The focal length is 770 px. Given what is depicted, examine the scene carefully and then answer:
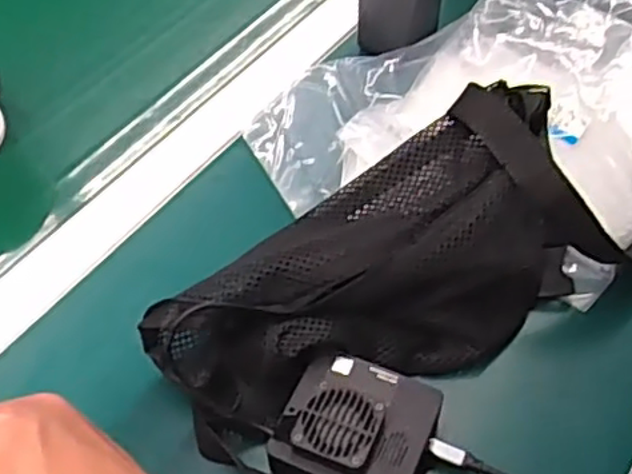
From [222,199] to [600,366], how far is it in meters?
0.273

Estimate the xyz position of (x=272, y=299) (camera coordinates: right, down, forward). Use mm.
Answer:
(-23, 34, 420)

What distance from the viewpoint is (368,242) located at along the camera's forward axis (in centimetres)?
42.4

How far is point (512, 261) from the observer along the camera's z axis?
44.3 centimetres

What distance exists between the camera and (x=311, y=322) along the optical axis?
417 millimetres

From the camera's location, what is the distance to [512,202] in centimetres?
43.8

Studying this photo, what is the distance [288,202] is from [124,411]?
176mm

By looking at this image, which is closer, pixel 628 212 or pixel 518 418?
pixel 518 418

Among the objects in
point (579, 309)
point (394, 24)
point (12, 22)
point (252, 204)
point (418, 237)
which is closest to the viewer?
point (418, 237)

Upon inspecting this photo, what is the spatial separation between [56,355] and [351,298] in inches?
7.43

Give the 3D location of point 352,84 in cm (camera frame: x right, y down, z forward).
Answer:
(2.8, -11.4, 58.9)

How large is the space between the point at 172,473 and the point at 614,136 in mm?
360

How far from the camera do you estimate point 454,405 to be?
450 millimetres

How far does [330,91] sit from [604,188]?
0.211 m

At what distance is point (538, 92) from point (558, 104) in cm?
4.4

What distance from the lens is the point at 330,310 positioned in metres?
0.418

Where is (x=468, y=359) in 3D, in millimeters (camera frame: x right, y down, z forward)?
(91, 73, 449)

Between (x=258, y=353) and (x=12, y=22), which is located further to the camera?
(x=12, y=22)

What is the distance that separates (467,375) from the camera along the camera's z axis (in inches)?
17.97

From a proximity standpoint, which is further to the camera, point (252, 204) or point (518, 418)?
point (252, 204)

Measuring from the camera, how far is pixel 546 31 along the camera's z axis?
0.582 metres

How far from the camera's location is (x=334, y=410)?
15.55 inches

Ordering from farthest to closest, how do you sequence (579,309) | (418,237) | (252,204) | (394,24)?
(394,24)
(252,204)
(579,309)
(418,237)
